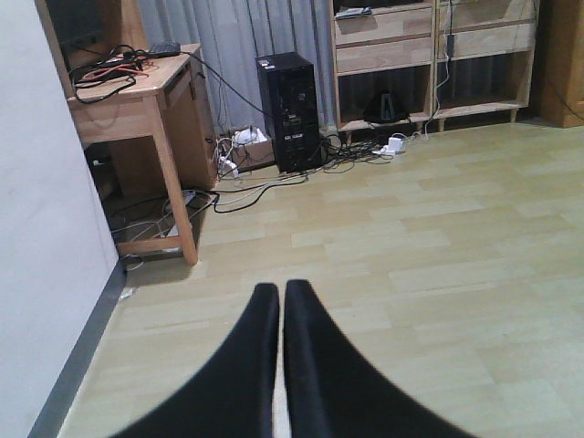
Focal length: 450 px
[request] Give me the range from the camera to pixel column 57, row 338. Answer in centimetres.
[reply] 126cm
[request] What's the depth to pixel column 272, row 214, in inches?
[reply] 85in
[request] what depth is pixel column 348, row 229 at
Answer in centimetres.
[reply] 195cm
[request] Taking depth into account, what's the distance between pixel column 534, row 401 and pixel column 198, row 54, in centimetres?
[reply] 219cm
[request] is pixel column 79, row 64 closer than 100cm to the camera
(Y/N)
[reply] N
